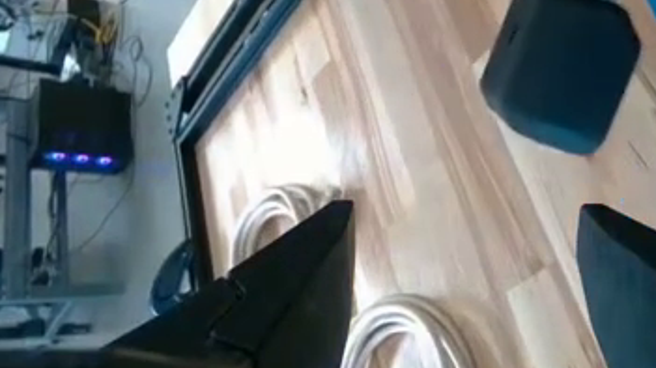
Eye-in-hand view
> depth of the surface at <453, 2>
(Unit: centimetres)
That's 41.8 centimetres.
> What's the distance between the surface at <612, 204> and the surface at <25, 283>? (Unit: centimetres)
roughly 329.9 centimetres
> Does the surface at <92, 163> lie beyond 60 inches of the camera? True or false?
true
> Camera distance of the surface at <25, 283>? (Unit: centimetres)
Somewhere near 316.9 centimetres.
